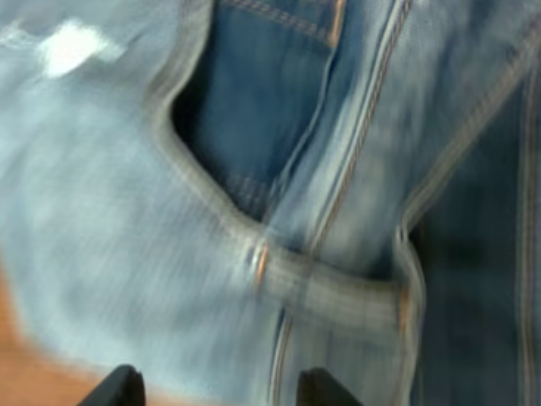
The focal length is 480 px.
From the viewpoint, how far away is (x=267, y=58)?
192 mm

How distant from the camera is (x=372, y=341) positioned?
19.0 cm

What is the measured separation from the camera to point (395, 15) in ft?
0.570

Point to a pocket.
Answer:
(267, 87)

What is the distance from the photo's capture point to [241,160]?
203 mm

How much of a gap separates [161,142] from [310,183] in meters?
0.070

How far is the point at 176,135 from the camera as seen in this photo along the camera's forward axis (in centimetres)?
21.0

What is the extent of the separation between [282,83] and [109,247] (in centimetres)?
11.5

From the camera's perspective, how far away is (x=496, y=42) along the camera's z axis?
166 mm

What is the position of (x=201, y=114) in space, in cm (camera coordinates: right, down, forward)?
(-3.0, -3.8, 20.5)

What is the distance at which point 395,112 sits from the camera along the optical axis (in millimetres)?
177

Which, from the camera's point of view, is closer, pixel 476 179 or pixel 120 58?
pixel 476 179

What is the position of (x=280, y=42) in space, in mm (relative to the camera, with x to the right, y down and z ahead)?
(3, -63, 189)

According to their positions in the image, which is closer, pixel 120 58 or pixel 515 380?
pixel 515 380

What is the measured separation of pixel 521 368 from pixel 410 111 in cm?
10.2

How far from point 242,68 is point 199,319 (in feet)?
0.372

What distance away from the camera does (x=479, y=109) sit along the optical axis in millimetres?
171

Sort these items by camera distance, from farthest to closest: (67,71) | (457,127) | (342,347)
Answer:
(67,71) > (342,347) > (457,127)
